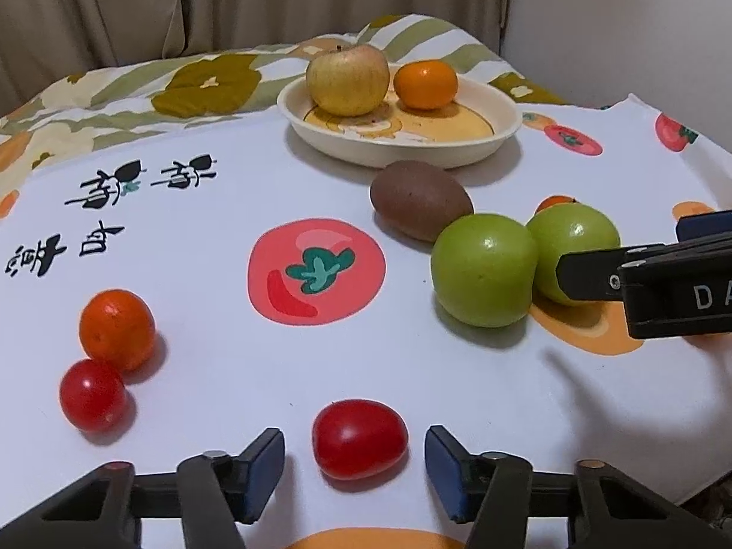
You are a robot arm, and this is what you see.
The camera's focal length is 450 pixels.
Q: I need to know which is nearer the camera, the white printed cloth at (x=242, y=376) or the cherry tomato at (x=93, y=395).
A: cherry tomato
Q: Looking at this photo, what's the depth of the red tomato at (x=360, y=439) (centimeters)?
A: 15.0
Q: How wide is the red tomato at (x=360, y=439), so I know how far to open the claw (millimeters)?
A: 34
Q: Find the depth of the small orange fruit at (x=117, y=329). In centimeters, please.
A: 17.7
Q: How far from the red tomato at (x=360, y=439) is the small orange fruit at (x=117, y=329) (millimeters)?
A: 116
